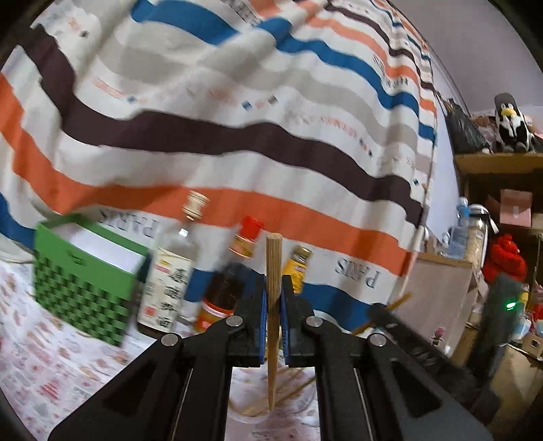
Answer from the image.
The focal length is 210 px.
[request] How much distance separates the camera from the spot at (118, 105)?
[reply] About 0.242 meters
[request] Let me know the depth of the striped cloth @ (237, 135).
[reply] About 0.342 meters
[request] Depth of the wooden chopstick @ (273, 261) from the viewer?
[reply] About 0.097 meters
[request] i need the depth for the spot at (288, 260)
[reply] About 0.367 meters
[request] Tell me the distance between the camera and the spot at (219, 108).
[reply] About 0.313 meters
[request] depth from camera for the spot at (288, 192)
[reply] About 0.368 meters
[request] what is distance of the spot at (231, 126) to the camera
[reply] About 0.351 meters
